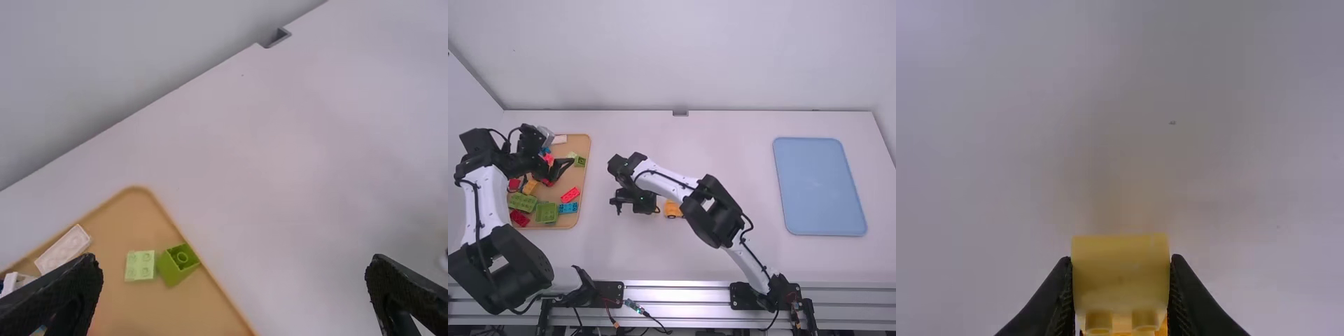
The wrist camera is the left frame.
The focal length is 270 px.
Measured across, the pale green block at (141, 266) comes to 1.4 inches.
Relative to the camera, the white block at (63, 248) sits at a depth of 13.3 inches.
